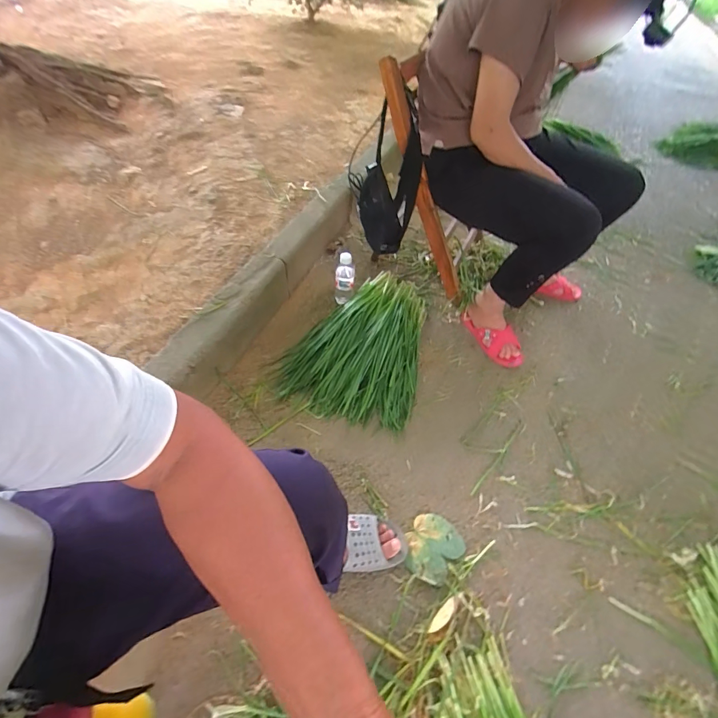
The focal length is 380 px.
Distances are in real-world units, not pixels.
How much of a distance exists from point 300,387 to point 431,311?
50.5 centimetres

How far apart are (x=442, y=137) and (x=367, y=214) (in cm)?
28.7

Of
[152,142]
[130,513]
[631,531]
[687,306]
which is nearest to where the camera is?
[130,513]

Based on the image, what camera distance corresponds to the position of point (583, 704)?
636 mm

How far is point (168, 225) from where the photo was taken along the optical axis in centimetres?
119.4

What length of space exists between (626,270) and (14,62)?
2.507m

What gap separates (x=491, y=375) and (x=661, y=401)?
455 mm

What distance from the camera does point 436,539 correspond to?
2.552ft

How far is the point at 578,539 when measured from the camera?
31.55 inches

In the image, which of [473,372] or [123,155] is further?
[123,155]

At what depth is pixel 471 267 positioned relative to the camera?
131.4cm

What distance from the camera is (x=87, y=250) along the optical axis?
1.095m

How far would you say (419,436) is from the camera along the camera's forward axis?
36.64 inches

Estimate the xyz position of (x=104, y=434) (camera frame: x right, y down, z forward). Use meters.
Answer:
(-0.157, 0.047, 0.235)

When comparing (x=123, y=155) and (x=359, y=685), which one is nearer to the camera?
(x=359, y=685)

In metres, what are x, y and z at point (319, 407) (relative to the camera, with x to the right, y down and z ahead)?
(-0.099, 0.122, 0.953)

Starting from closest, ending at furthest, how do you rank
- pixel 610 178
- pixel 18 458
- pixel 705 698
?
1. pixel 18 458
2. pixel 705 698
3. pixel 610 178

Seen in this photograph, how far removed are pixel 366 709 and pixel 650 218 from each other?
209.0 cm

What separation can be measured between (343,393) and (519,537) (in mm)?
499

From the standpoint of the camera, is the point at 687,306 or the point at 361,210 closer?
the point at 361,210

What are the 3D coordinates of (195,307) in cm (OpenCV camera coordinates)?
(-42.4, -13.2, 98.7)

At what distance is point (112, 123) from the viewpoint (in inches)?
60.72

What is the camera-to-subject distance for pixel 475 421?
96.6 cm
